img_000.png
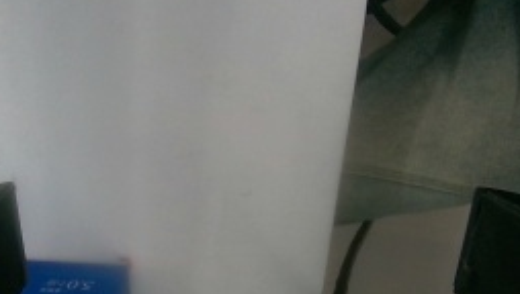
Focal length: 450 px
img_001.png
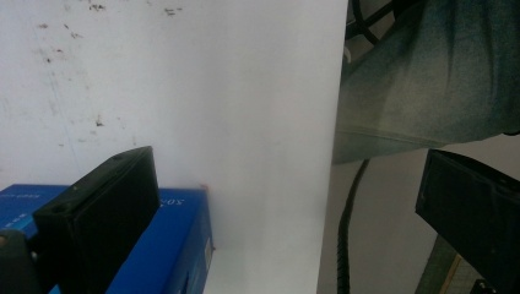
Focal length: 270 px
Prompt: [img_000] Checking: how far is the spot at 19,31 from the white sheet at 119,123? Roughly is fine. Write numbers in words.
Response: eight centimetres

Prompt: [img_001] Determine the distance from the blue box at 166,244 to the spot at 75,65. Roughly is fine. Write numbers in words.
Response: twenty centimetres

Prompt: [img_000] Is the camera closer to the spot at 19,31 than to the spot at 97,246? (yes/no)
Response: yes

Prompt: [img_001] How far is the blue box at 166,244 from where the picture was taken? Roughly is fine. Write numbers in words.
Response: twenty-four centimetres

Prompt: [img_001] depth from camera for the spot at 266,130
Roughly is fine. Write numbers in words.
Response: twenty-nine centimetres

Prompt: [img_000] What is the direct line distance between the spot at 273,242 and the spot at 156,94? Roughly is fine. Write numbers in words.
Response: thirteen centimetres

